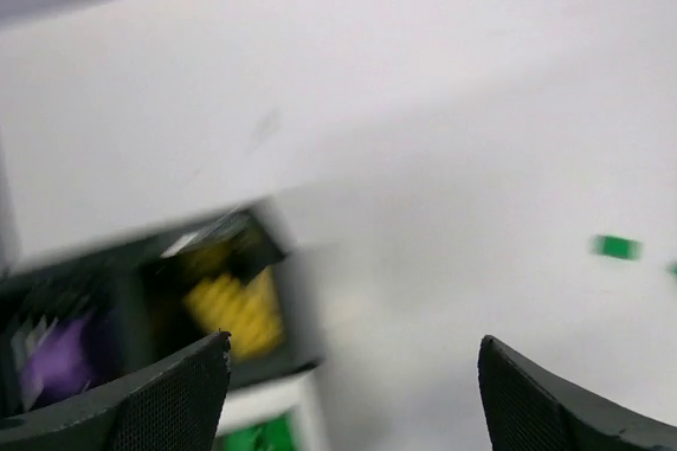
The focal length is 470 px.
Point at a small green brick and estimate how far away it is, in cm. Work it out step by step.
Pixel: (607, 245)
Endpoints: (594, 242), (639, 252)
Size in pixels = sqrt((639 - 594)^2 + (252 - 242)^2) = 46 px
Physical size ≈ 4.0 cm
Distance = focal length * physical size / size in pixels = 470 * 4.0 / 46 = 40.9 cm
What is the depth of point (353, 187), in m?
0.423
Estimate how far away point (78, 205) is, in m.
0.416
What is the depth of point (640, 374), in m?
0.404
